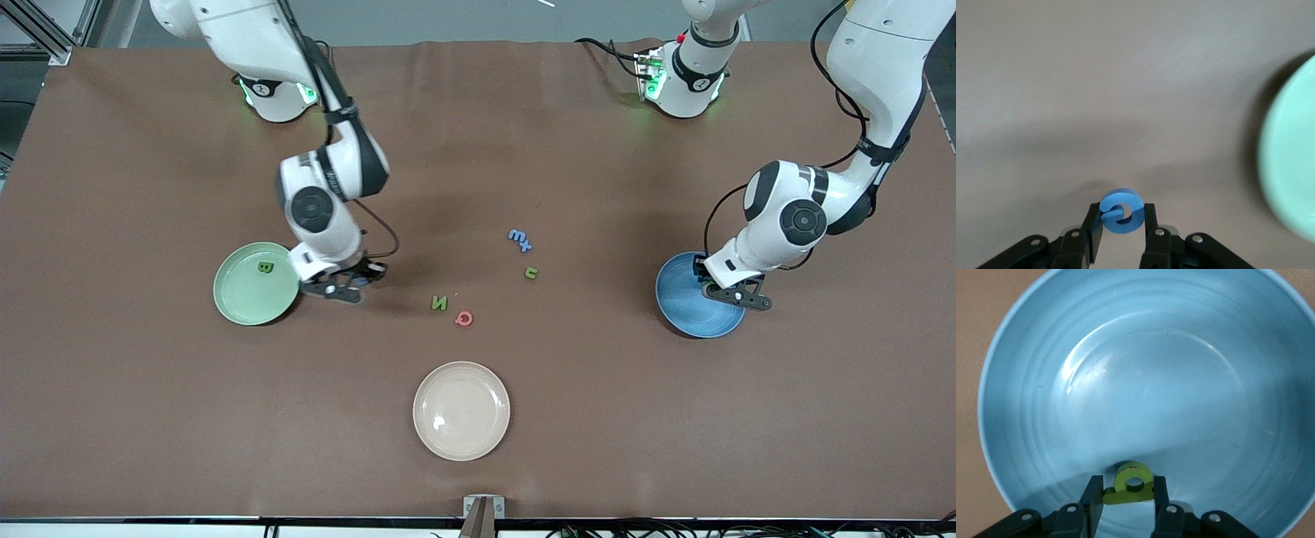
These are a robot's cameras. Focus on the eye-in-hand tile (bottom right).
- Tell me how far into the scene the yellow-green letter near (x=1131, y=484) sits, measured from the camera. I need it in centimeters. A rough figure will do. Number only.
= 16
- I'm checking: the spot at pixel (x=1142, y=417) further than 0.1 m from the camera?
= Yes
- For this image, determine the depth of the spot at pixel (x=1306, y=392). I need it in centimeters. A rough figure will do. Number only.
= 14
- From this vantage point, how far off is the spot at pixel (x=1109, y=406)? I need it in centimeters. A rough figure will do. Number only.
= 16
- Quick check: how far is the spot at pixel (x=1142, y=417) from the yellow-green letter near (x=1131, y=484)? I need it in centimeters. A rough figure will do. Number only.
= 4
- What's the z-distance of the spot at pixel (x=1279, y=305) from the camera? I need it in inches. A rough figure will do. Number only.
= 5
